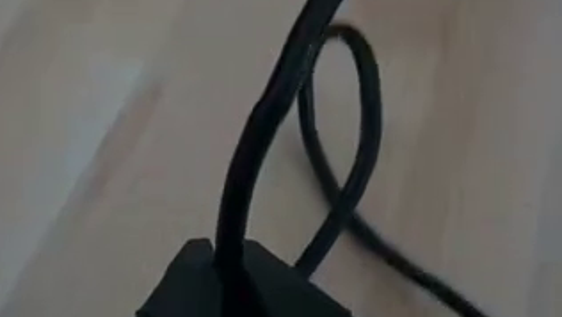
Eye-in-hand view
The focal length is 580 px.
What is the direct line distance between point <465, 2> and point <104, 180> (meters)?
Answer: 0.145 meters
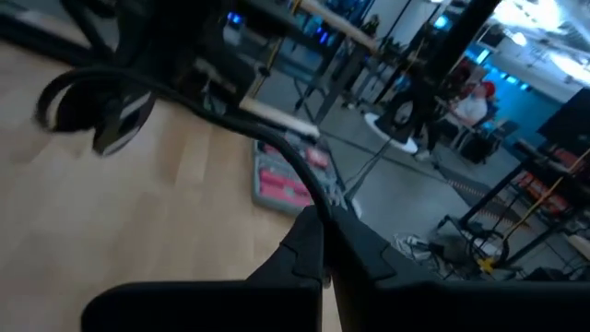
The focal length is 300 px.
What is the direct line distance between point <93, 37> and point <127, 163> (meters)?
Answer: 0.275 meters
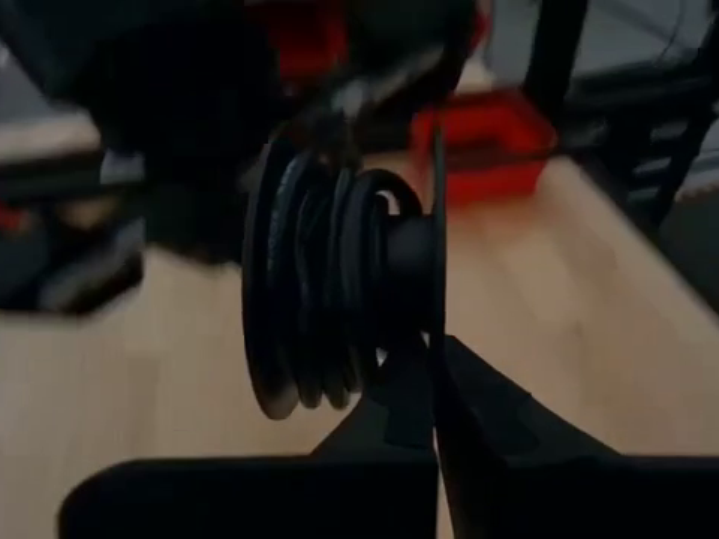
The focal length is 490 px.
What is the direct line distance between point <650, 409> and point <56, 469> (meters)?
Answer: 0.349 meters
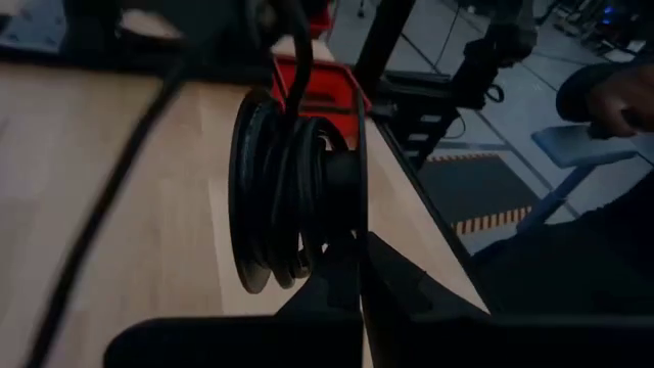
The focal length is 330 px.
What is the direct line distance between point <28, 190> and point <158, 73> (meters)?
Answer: 0.215 meters
